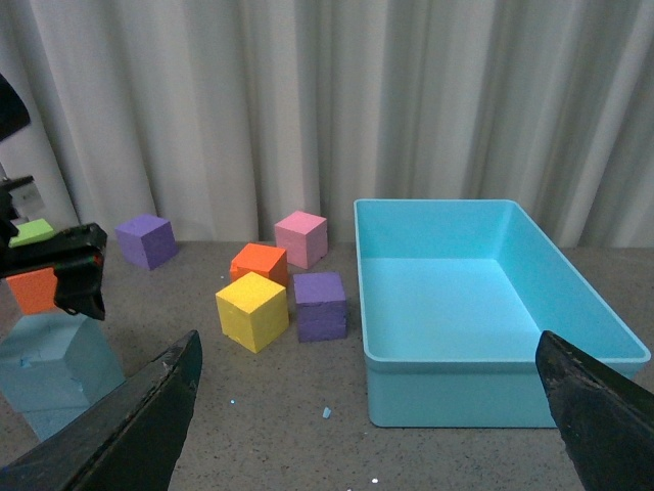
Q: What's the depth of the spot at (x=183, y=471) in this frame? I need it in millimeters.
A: about 351 mm
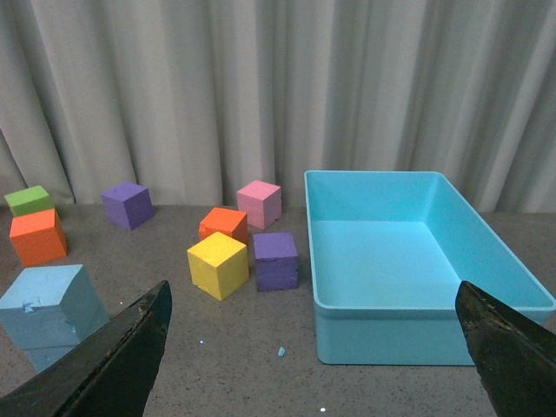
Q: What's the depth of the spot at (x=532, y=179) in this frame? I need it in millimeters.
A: about 681 mm
